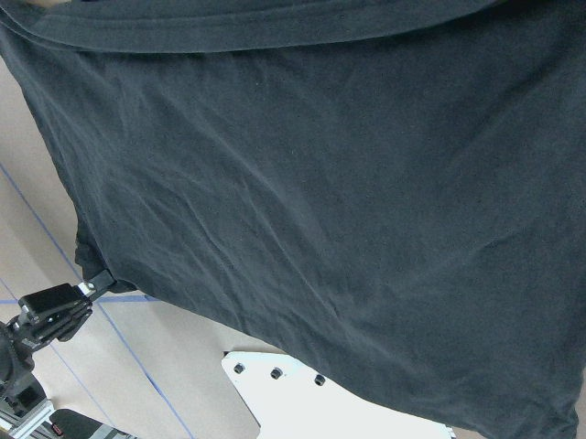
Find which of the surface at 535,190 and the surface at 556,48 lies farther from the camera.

The surface at 535,190 is deeper.

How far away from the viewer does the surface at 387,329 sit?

I'd estimate 0.332m.

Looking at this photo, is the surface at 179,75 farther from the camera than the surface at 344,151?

Yes.

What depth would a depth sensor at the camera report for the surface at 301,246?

The camera is 0.340m from the surface at 301,246.

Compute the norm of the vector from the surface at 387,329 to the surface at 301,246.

approx 0.094m

